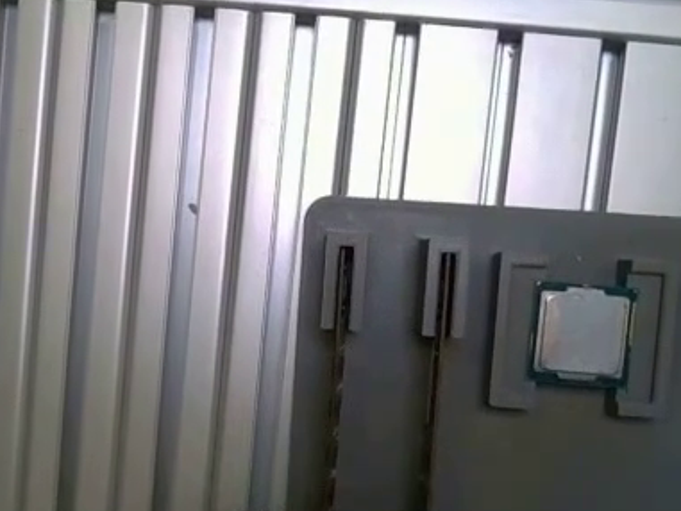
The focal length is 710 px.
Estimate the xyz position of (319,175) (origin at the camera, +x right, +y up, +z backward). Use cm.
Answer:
(-0.9, 3.1, -28.1)

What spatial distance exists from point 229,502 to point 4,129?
0.177 meters

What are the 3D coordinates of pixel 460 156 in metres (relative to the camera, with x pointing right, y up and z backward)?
(0.046, 0.038, -0.282)

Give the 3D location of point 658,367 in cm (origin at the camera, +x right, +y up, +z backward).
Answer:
(11.6, -4.1, -26.4)

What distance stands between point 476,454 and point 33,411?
0.179 meters

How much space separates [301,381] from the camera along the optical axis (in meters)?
0.272

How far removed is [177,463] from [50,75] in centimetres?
16.5

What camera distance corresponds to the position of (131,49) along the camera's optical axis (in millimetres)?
281

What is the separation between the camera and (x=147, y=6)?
0.925 ft

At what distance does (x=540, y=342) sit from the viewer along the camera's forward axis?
10.32 inches

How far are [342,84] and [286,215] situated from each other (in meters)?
0.055

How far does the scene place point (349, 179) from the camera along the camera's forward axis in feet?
0.920

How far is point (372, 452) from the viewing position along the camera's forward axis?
271 mm

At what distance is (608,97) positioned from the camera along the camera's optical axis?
0.935ft

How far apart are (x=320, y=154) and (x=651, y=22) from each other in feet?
0.441

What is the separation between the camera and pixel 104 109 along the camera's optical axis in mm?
283

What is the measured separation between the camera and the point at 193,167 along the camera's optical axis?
282mm

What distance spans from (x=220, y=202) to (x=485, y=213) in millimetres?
102
